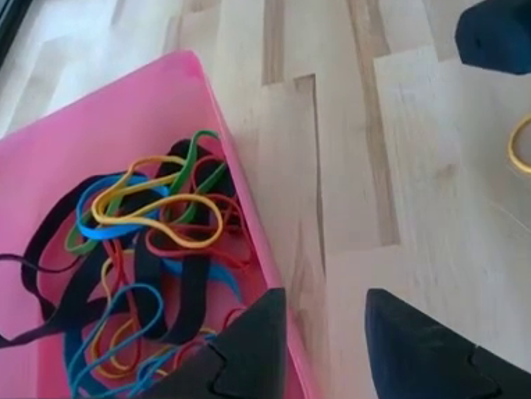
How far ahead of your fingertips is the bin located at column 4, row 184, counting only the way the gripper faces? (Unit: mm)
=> 222
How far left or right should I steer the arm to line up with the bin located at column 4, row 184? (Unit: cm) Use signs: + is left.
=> 21.7
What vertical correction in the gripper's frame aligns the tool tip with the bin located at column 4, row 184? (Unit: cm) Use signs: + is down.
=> 2.5
